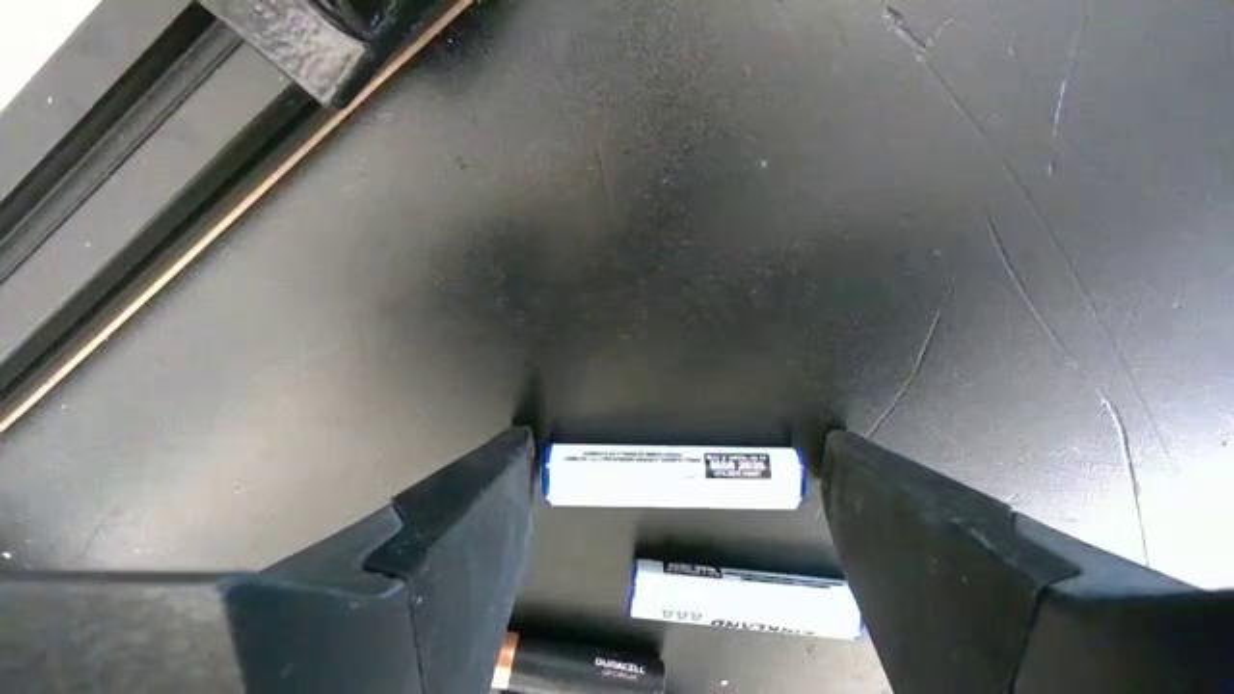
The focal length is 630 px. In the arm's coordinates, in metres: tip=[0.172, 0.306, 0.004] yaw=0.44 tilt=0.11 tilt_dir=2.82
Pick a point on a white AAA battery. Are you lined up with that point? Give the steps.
White AAA battery: at (673, 475)
Where the gripper would land: (679, 457)
Error right in the image ≈ -0.001 m
Error up in the image ≈ -0.003 m
Image right, in the arm's axes = (cos(yaw), sin(yaw)) = (cos(0.44), sin(0.44)) = (0.905, 0.426)
Image up, in the arm's axes = (-sin(yaw), cos(yaw)) = (-0.426, 0.905)
Move = error right * image right + error up * image up = -0.001 * (0.905, 0.426) + (-0.003) * (-0.426, 0.905) = (0.000, -0.003) m
Target = tip + move = (0.172, 0.306) + (0.000, -0.003) = (0.172, 0.303) m
Distance to move = sqrt(0.000^2 + (-0.003)^2) = 0.003 m
Lined up (within 0.02 m)? 0.003 < 0.02, so yes
